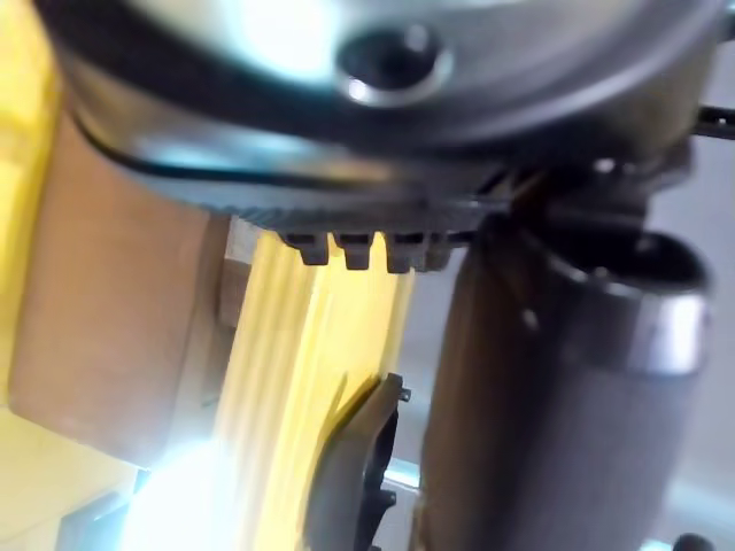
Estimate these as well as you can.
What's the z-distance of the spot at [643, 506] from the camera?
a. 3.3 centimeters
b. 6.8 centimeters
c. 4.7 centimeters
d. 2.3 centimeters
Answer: c.
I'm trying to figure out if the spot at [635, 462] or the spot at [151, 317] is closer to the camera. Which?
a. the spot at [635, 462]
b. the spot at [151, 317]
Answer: a.
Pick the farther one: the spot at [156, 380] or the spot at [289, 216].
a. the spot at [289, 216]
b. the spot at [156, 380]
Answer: b.
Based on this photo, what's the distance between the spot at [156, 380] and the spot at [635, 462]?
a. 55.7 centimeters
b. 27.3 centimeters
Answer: a.
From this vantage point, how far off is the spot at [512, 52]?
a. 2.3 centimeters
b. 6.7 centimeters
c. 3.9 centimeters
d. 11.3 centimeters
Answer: c.
